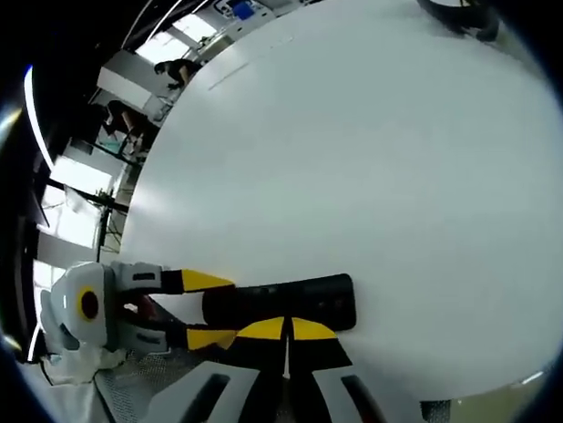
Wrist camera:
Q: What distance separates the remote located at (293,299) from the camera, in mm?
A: 121mm
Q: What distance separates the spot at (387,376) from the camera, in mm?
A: 78mm
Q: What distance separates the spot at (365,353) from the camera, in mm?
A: 95mm
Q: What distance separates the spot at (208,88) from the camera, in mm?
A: 492mm
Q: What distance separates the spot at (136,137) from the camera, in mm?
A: 1583mm
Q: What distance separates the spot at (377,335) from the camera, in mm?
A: 96mm
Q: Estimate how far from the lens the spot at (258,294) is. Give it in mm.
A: 138mm
